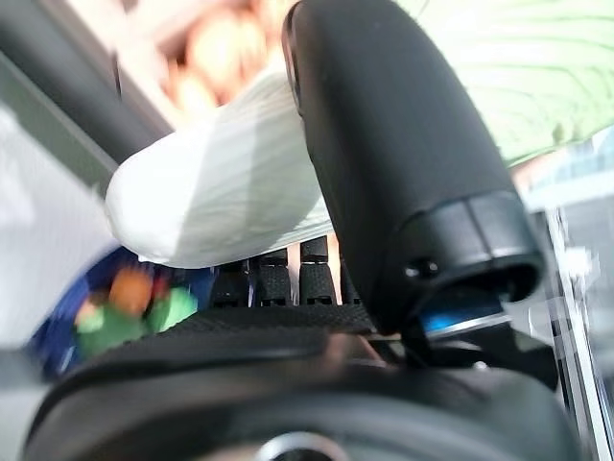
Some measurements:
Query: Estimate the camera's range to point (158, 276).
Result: Point (158, 276) lies at roughly 611 mm from the camera.
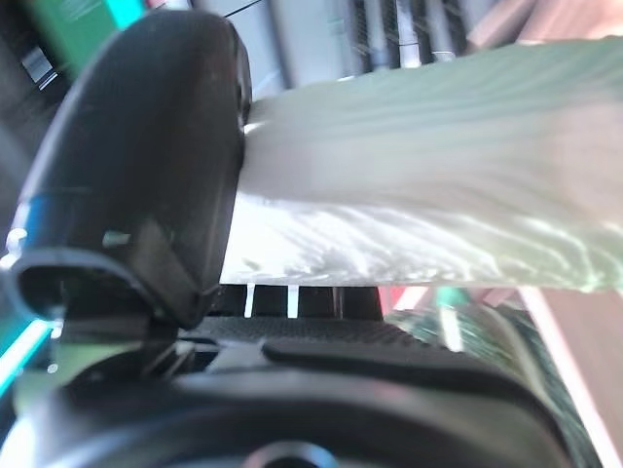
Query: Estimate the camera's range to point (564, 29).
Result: Point (564, 29) lies at roughly 467 mm from the camera.
